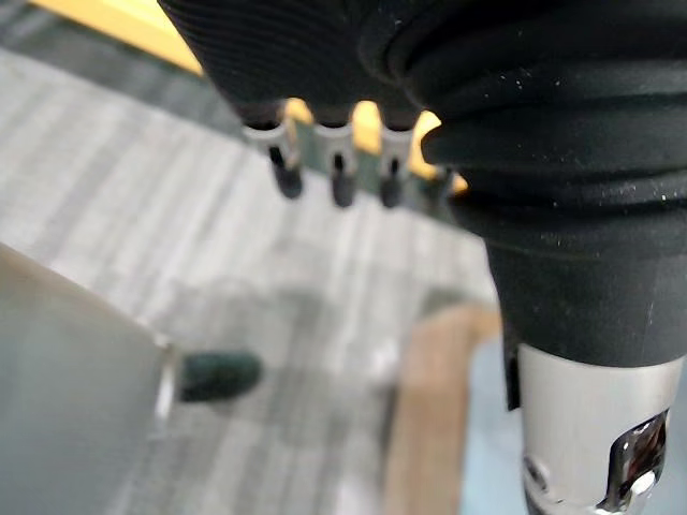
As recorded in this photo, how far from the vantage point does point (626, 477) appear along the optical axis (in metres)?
0.071

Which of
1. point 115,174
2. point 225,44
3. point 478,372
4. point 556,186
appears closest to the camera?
point 556,186

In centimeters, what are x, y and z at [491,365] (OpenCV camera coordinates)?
(15.1, 10.6, 35.4)

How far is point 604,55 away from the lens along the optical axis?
0.142 ft

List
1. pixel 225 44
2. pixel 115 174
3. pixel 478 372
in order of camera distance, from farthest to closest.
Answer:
pixel 115 174
pixel 478 372
pixel 225 44

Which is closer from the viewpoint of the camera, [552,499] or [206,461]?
[552,499]

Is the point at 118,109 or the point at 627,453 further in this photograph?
the point at 118,109

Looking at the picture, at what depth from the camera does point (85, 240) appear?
43.6 cm

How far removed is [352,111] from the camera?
0.340ft

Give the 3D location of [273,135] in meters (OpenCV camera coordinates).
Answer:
(-0.032, -0.053, 0.129)

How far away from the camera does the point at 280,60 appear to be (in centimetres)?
7.7

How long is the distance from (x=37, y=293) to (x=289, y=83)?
0.461 ft

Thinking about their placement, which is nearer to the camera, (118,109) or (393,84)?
(393,84)

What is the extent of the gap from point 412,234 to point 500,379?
1.168 feet

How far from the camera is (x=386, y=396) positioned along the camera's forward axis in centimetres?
51.8

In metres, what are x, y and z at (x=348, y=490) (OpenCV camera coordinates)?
(-0.008, 0.312, 0.451)

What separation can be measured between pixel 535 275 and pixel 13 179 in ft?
2.061

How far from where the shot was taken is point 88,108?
49.3 centimetres

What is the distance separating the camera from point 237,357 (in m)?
0.458

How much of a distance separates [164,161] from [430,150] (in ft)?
1.839

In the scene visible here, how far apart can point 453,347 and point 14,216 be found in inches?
23.62

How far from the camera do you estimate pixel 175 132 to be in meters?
0.531

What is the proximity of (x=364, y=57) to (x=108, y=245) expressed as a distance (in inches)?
20.00
